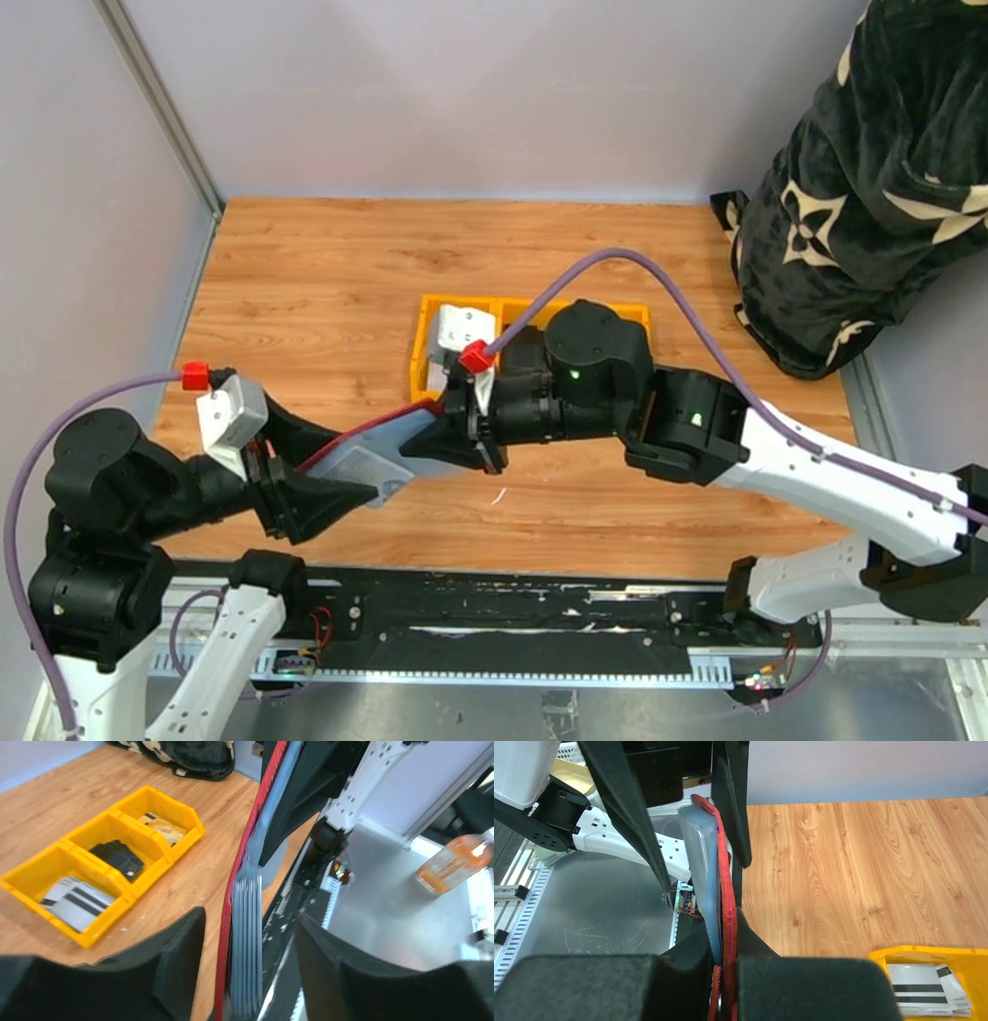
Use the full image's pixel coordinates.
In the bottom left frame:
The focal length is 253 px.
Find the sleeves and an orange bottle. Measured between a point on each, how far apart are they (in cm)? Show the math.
Sleeves: at (247, 933), depth ≈ 13.3 cm
Orange bottle: at (457, 860), depth ≈ 62.2 cm
Difference across the image ≈ 52.5 cm
Depth difference = 62.2 - 13.3 = 48.9 cm
Distance = sqrt(difference across the image^2 + depth difference^2) = sqrt(52.5^2 + 48.9^2) = 71.7 cm
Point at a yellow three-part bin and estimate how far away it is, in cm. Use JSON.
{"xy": [108, 919], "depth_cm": 45.2}
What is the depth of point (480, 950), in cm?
63.3
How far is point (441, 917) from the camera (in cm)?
67.0
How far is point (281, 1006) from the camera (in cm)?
46.0
